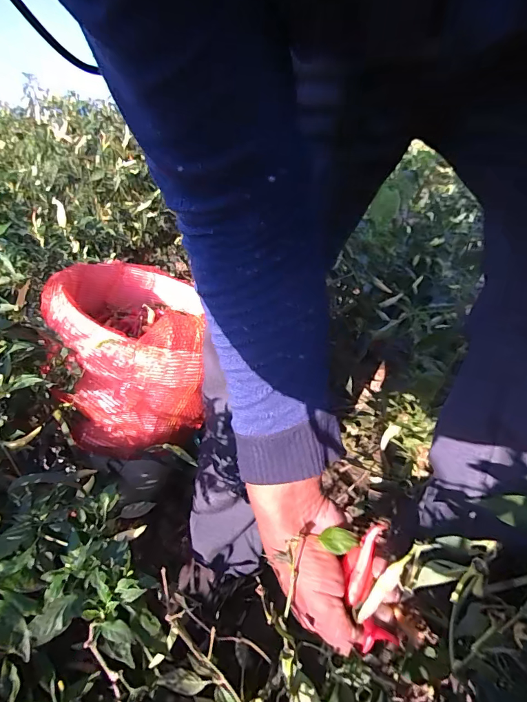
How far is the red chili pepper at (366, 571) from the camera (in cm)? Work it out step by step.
Opposite edges: (372, 524), (359, 605)
True span ≈ 6.7 cm
Span in pixels = sqrt((372 - 359)^2 + (605 - 524)^2) = 82 px
Focal length ≈ 400 px
Distance = focal length * true span / span in pixels = 400 * 6.7 / 82 = 32.7 cm
